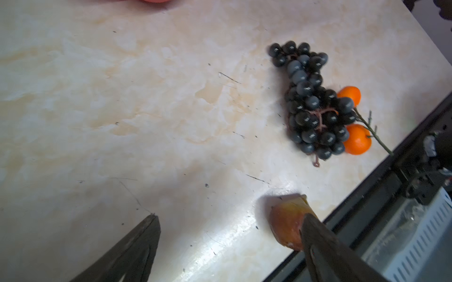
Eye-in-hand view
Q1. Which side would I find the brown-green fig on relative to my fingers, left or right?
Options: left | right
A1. right

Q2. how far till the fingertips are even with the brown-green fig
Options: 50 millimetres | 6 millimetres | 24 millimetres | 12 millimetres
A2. 50 millimetres

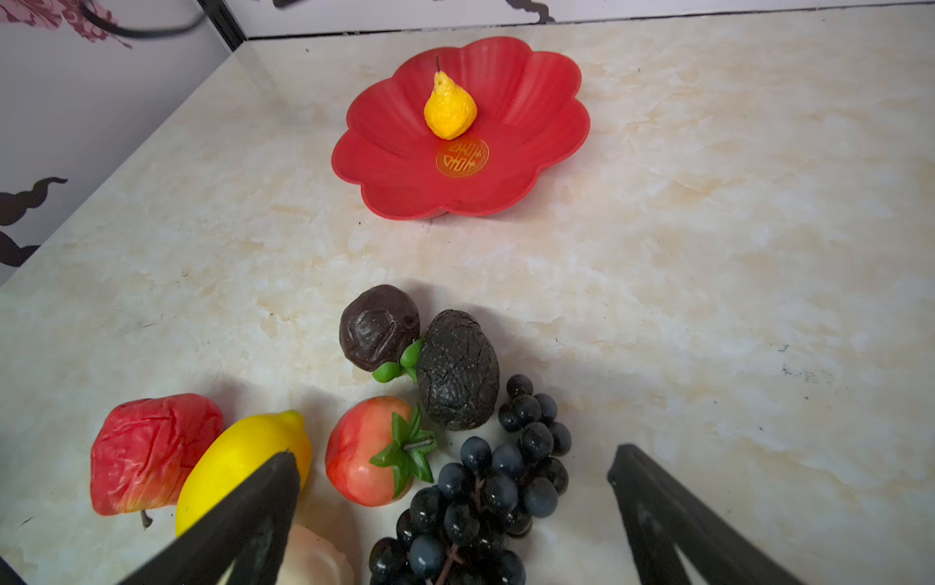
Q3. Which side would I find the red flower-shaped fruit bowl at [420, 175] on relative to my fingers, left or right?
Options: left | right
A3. left

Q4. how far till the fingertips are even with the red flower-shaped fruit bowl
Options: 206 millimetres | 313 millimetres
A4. 313 millimetres

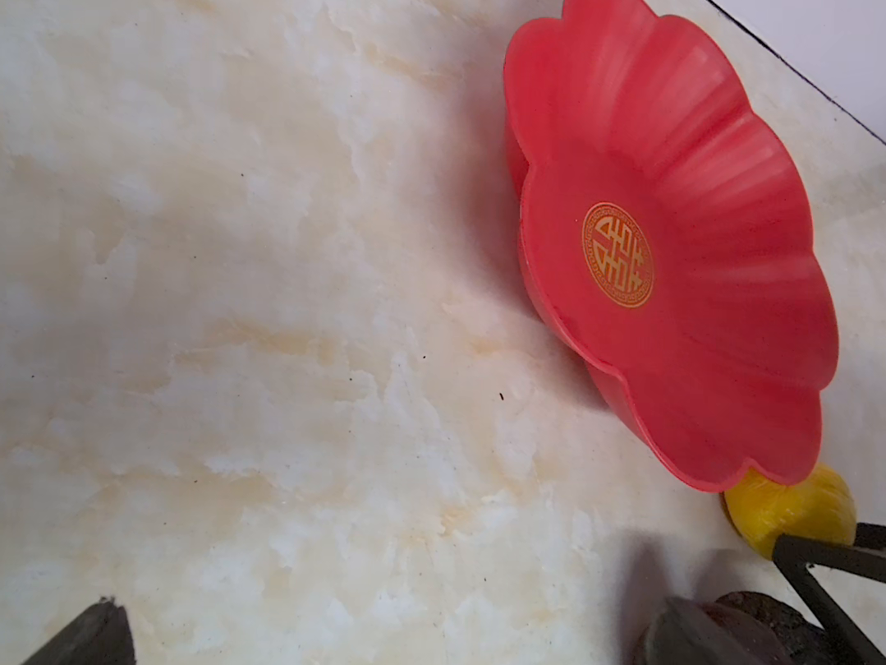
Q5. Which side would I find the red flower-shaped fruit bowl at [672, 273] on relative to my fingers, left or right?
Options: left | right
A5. right

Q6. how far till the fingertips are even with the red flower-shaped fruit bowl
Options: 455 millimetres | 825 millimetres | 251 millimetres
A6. 251 millimetres

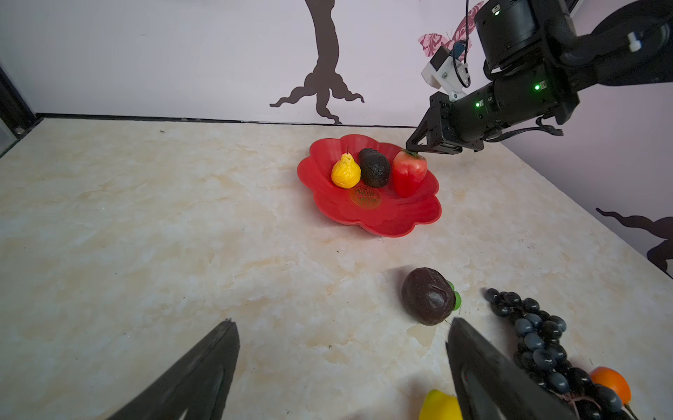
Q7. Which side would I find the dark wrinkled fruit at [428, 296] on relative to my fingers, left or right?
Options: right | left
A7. right

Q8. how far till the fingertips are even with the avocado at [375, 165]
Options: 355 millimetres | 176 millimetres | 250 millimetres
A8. 355 millimetres

